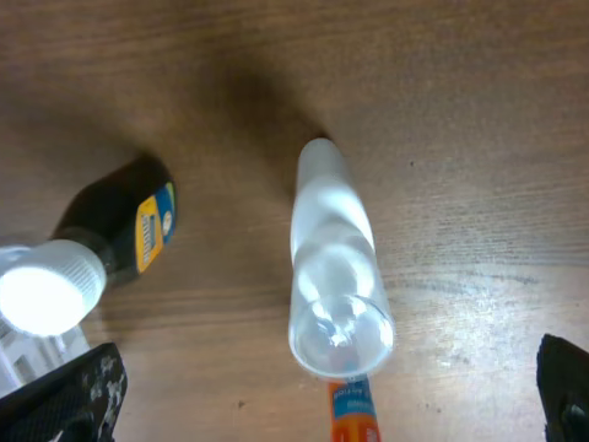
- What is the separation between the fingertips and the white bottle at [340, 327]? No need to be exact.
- That's about 3 centimeters.
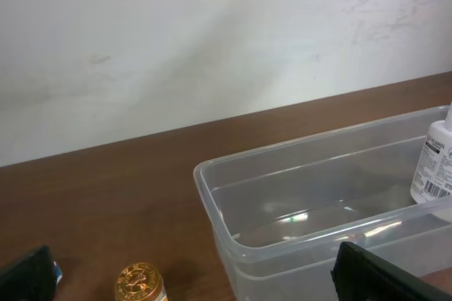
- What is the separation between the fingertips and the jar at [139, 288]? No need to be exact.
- That's about 16 centimeters.
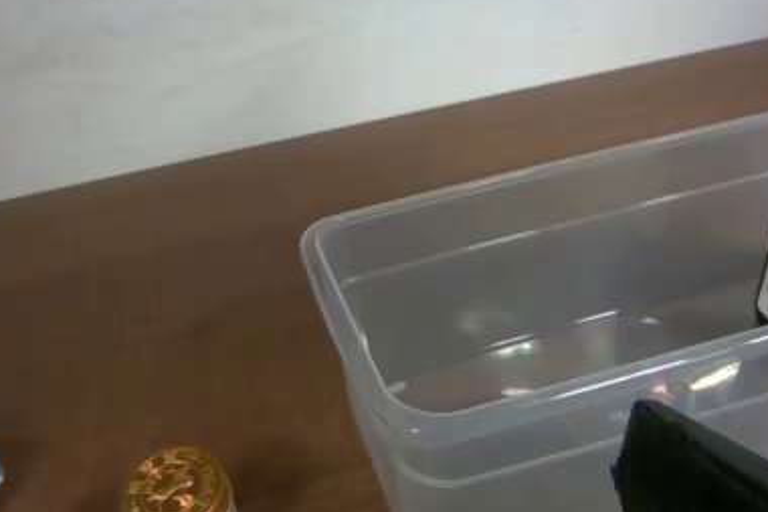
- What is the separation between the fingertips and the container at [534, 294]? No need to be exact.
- That's about 27 centimeters.
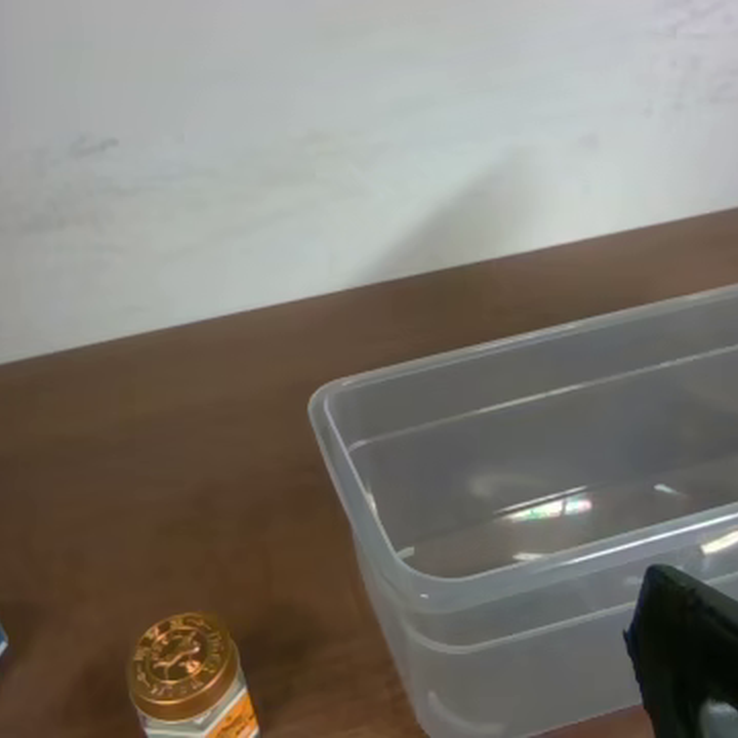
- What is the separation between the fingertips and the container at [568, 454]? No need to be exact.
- That's about 28 centimeters.
